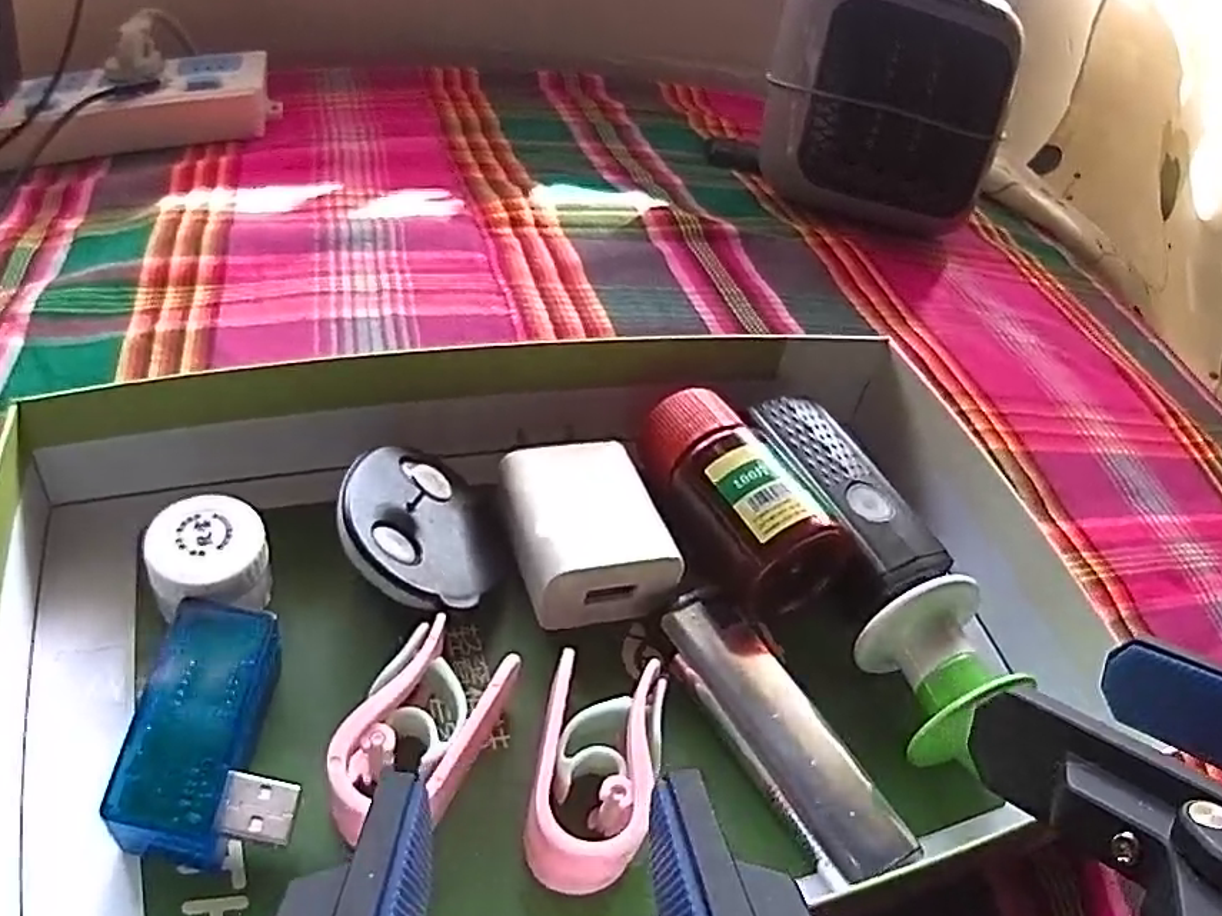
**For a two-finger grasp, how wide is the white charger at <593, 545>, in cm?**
3.3

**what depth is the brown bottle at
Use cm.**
18.8

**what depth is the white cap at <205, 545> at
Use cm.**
17.6

